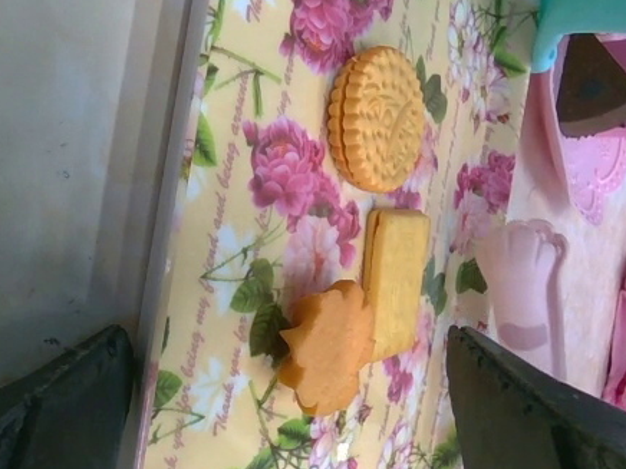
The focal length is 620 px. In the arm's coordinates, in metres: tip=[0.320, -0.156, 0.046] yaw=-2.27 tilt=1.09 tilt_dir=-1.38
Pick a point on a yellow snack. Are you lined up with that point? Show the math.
Yellow snack: pixel (396, 227)
Going straight down, the gripper lands at: (200, 322)
Error right in the image ≈ 0.091 m
Error up in the image ≈ 0.023 m
Image right, in the arm's axes = (cos(yaw), sin(yaw)) = (cos(-2.27), sin(-2.27)) = (-0.644, -0.765)
Image up, in the arm's axes = (-sin(yaw), cos(yaw)) = (0.765, -0.644)
Move = error right · image right + error up · image up = 0.091 · (-0.644, -0.765) + 0.023 · (0.765, -0.644) = (-0.041, -0.084) m
Target = tip + move = (0.320, -0.156) + (-0.041, -0.084) = (0.279, -0.240) m
Distance to move = √((-0.041)² + (-0.084)²) = 0.093 m
Lined up (within 0.02 m)? 0.093 ≥ 0.02, so no
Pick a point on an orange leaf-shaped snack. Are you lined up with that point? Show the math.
Orange leaf-shaped snack: pixel (329, 337)
Going straight down, the gripper lands at: (200, 322)
Error right in the image ≈ 0.040 m
Error up in the image ≈ -0.009 m
Image right, in the arm's axes = (cos(yaw), sin(yaw)) = (cos(-2.27), sin(-2.27)) = (-0.644, -0.765)
Image up, in the arm's axes = (-sin(yaw), cos(yaw)) = (0.765, -0.644)
Move = error right · image right + error up · image up = 0.040 · (-0.644, -0.765) + (-0.009) · (0.765, -0.644) = (-0.033, -0.025) m
Target = tip + move = (0.320, -0.156) + (-0.033, -0.025) = (0.287, -0.181) m
Distance to move = √((-0.033)² + (-0.025)²) = 0.041 m
Lined up (within 0.02 m)? 0.041 ≥ 0.02, so no
